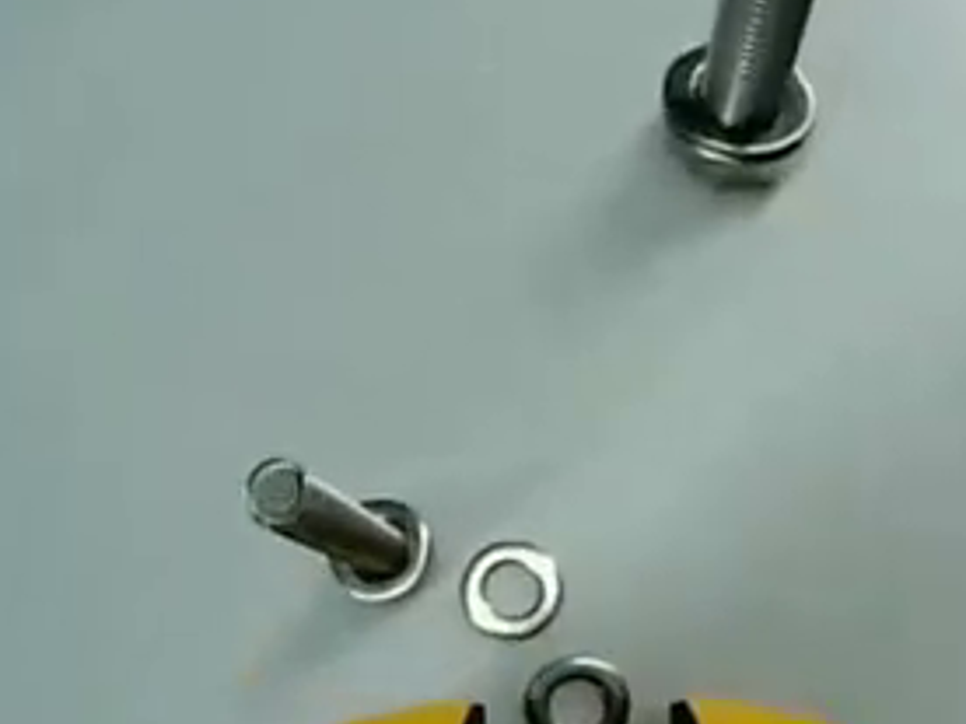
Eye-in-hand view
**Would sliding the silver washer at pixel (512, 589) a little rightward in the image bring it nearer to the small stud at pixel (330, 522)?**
No

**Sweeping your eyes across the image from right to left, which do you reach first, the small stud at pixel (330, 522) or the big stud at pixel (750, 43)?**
The big stud

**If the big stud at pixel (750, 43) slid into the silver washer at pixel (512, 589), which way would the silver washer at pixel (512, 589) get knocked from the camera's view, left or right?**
Left

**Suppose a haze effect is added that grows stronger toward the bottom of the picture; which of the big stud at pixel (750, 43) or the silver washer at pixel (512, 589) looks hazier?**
The silver washer

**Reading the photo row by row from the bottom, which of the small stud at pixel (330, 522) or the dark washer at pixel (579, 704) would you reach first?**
The dark washer

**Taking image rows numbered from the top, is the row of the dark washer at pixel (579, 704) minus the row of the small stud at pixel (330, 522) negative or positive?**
Positive

